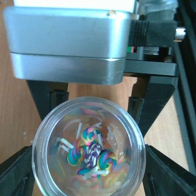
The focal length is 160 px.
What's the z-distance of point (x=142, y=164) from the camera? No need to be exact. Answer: roughly 9 cm
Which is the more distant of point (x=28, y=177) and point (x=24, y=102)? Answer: point (x=24, y=102)
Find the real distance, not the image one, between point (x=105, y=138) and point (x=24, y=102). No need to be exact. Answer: roughly 15 cm
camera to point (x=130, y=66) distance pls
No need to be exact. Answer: roughly 11 cm
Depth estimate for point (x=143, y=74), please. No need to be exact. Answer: roughly 11 cm
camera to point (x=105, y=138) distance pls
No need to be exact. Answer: roughly 12 cm
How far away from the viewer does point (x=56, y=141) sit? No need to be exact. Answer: roughly 11 cm
